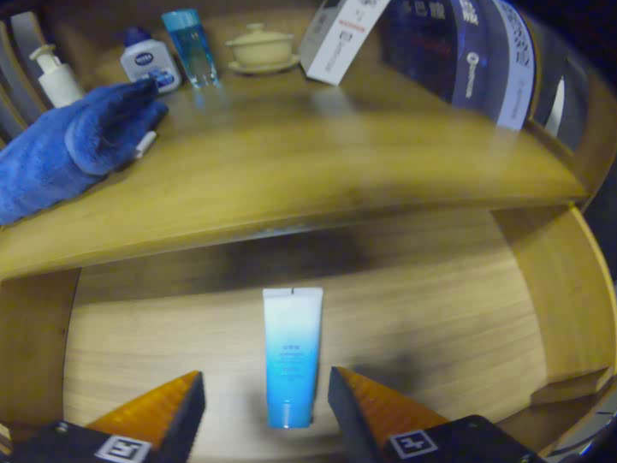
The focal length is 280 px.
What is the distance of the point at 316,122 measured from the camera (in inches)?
7.82

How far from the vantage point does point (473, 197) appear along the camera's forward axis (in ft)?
0.491

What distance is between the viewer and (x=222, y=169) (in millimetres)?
163

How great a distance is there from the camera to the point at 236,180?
0.156 meters

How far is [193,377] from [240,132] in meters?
0.187

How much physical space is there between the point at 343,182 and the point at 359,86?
0.180 metres

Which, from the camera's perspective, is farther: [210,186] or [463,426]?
[210,186]

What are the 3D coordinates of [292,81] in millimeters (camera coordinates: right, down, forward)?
(-10, -188, 264)

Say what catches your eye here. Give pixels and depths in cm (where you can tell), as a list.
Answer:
- drawer [140, 336]
- box [448, 28]
- towel [63, 152]: 11.9 cm
- countertop [276, 182]: 15.4 cm

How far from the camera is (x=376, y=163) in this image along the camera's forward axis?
165mm

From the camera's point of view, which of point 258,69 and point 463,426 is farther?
point 258,69

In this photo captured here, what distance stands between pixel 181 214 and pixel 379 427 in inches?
5.79

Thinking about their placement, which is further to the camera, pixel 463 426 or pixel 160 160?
pixel 160 160

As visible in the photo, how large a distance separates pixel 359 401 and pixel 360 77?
34.3 cm

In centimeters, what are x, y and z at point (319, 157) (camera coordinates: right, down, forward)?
(0.8, -5.2, 16.9)

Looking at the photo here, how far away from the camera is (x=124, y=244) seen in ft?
0.419

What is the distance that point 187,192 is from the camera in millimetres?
151

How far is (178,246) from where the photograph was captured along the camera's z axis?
135 mm
